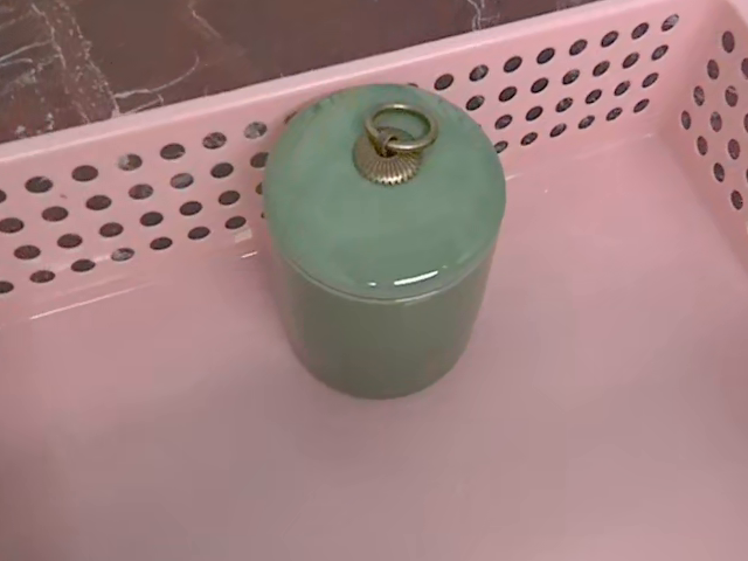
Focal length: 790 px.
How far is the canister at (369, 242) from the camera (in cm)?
25.0
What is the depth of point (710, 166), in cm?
35.7
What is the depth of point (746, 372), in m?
0.329
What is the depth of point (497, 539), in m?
0.287
